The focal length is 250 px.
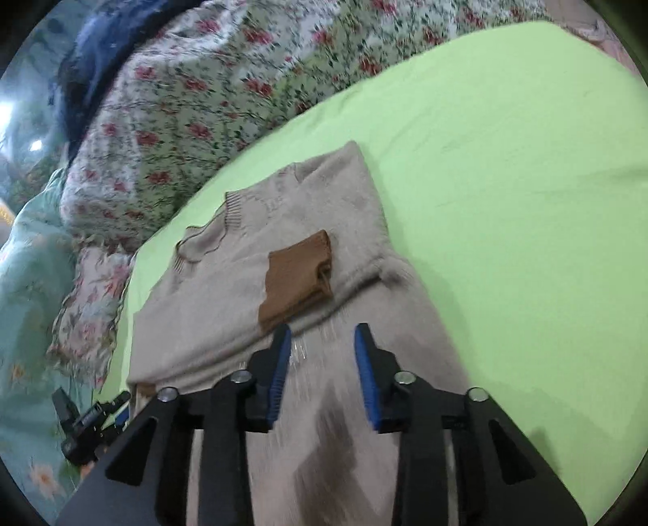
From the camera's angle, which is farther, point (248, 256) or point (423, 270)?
point (248, 256)

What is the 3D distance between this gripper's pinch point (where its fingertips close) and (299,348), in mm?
64

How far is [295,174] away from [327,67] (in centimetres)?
23.3

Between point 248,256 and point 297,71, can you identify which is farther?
point 297,71

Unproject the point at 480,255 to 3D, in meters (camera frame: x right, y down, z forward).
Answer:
(0.099, -0.009, 0.135)

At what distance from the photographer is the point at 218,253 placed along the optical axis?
310mm

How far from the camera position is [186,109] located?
33.3 centimetres

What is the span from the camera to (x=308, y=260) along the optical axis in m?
0.196

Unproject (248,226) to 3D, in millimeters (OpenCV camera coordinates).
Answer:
(-92, -53, 300)

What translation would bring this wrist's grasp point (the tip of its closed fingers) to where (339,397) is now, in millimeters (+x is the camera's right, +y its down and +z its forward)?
(10, 48, 21)

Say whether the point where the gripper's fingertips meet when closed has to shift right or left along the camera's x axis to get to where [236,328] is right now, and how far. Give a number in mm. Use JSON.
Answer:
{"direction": "left", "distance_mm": 74}

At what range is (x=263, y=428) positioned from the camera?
0.215 feet

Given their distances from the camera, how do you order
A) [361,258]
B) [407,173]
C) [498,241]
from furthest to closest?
[407,173] → [361,258] → [498,241]

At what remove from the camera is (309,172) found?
267mm

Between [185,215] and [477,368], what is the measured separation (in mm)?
521

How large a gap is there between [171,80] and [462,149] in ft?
1.483

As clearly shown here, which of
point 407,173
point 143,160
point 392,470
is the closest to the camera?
point 392,470

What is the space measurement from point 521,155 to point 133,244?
0.806 m

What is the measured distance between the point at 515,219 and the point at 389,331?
0.113 metres

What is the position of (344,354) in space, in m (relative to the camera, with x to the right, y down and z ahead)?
(0.015, 0.058, 0.164)

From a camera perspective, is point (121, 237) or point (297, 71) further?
point (121, 237)

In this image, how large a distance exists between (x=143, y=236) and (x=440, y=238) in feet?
2.266

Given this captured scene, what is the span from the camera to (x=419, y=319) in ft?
0.428

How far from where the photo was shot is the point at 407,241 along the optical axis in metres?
0.174

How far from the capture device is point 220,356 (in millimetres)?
199

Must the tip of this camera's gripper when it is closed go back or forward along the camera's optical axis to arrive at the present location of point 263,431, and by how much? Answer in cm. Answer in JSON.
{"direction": "back", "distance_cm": 6.3}

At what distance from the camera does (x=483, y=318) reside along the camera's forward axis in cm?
12.0
